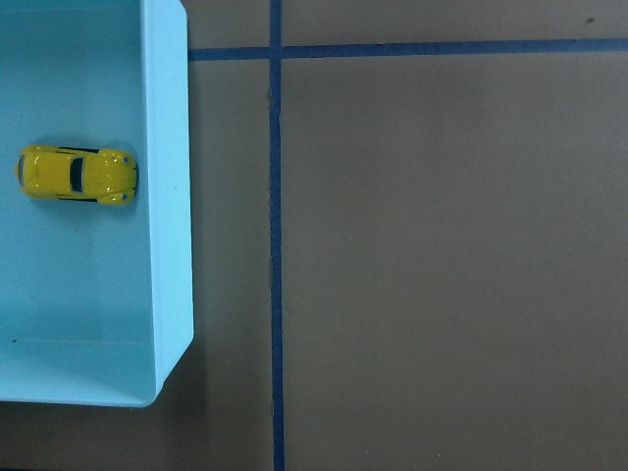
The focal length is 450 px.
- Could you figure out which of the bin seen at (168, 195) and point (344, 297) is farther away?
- Point (344, 297)
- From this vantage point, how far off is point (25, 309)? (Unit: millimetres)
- 434mm
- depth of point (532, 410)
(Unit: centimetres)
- 40.5cm
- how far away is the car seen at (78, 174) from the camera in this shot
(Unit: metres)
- 0.383m
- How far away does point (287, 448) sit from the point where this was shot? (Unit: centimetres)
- 42.7cm
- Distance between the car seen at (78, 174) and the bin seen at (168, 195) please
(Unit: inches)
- 3.6in
